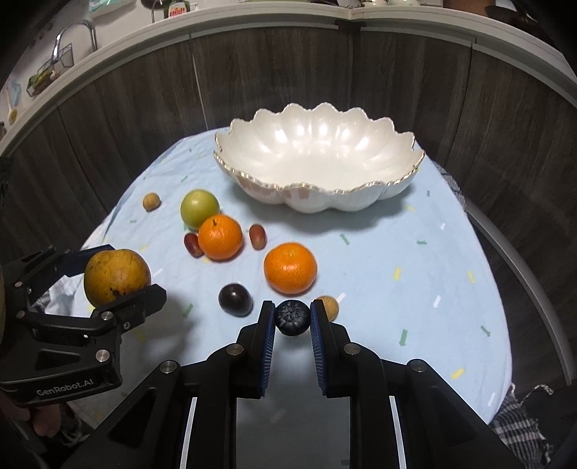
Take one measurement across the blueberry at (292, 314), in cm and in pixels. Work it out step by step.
Actual size ≈ 2.2 cm
Edge pixels: (292, 299), (292, 336)
Apparent size = 336 − 299 = 37 px
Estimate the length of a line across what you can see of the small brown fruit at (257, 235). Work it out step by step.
Actual size ≈ 2.8 cm
Edge pixels: (254, 224), (262, 249)
Apparent size = √((262 − 254)² + (249 − 224)²) = 26 px
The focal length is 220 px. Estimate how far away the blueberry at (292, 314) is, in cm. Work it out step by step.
Distance from the camera = focal length × actual size ÷ apparent size = 220 × 2.2 ÷ 37 = 13.1 cm
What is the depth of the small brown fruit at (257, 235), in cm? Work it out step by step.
Distance from the camera = focal length × actual size ÷ apparent size = 220 × 2.8 ÷ 26 = 23.7 cm
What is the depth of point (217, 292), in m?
0.195
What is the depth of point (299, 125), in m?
0.360
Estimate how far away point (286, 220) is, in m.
0.251
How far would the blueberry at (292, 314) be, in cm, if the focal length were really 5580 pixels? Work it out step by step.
Distance from the camera = focal length × actual size ÷ apparent size = 5580 × 2.2 ÷ 37 = 331.8 cm
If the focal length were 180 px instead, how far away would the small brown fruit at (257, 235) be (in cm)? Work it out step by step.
Distance from the camera = focal length × actual size ÷ apparent size = 180 × 2.8 ÷ 26 = 19.4 cm
